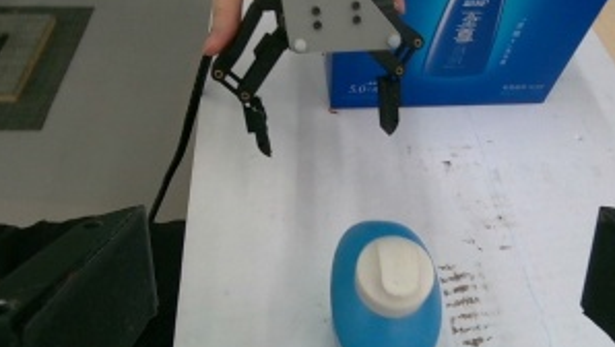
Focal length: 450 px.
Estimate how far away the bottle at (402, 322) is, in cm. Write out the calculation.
Real size ≈ 4.8 cm
Edge pixels: (333, 322), (440, 322)
Size in pixels = 440 − 333 = 107 px
Depth = focal length × real size / size in pixels = 450 × 4.8 / 107 = 20.2 cm
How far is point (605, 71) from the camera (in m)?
0.543
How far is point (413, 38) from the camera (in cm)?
30.7
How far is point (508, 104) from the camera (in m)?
0.507
